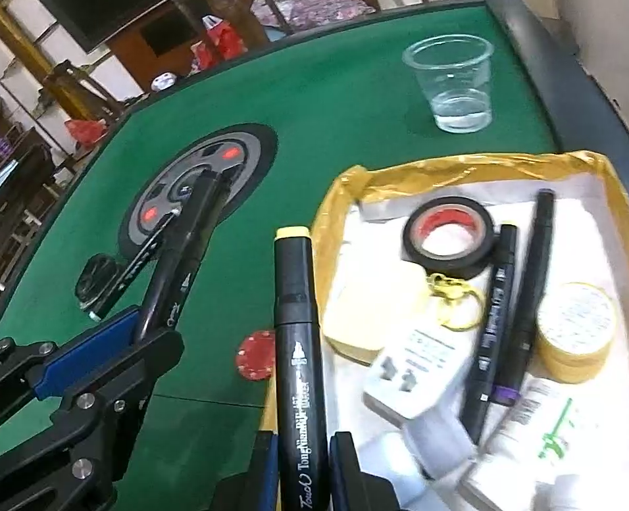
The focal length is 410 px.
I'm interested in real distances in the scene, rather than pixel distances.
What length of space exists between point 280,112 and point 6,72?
3.27m

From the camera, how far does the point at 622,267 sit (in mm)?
186

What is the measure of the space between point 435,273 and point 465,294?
22 millimetres

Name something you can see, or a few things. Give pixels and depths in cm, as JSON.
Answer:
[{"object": "black tape roll", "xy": [445, 239], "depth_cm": 25.9}, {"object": "white plug", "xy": [412, 373], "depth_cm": 18.5}, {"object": "red chip", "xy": [256, 357], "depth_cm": 26.8}, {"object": "pen", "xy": [182, 248], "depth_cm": 15.9}, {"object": "yellow tin", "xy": [574, 340], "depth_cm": 15.1}]

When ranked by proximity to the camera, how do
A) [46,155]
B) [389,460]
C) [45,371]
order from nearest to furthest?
[45,371], [389,460], [46,155]

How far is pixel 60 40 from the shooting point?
7.218ft

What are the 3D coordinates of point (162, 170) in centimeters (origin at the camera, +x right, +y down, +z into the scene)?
(-21.8, -13.1, 55.4)

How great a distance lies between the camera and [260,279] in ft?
1.05

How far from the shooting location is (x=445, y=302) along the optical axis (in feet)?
0.75

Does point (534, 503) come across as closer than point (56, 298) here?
Yes

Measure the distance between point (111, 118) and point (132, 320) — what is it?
66.32 inches

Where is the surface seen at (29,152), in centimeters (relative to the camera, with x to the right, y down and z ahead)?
(-147.3, -62.6, 171.6)

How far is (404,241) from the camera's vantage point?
0.26 metres

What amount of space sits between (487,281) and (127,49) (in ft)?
9.49

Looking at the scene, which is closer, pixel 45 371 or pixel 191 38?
pixel 45 371

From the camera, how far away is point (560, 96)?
0.32m

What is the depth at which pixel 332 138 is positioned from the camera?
0.42m

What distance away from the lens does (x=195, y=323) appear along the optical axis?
0.32 metres
